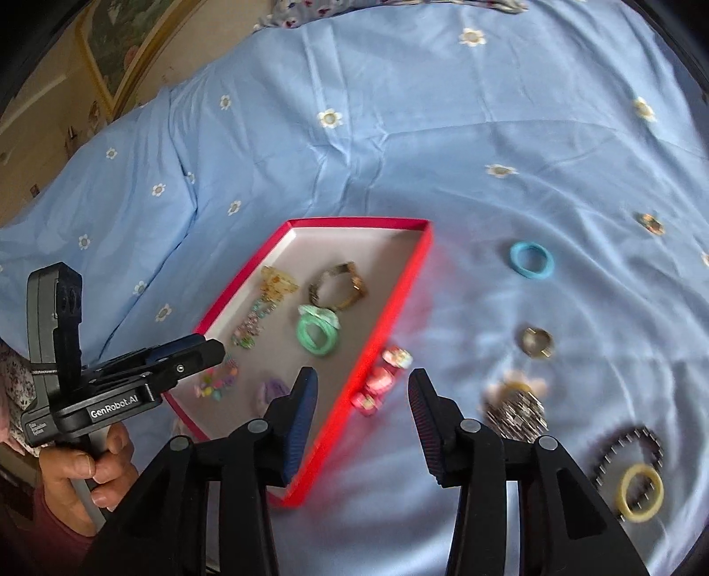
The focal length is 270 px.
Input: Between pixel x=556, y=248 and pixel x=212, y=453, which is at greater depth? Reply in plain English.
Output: Comparing how far pixel x=556, y=248 and pixel x=212, y=453 are from the camera, the farther is pixel x=556, y=248.
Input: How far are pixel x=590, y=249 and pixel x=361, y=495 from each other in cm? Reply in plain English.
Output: The estimated distance from pixel x=361, y=495 to pixel x=590, y=249 is 27.9 centimeters.
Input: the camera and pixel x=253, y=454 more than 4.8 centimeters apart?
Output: Yes.
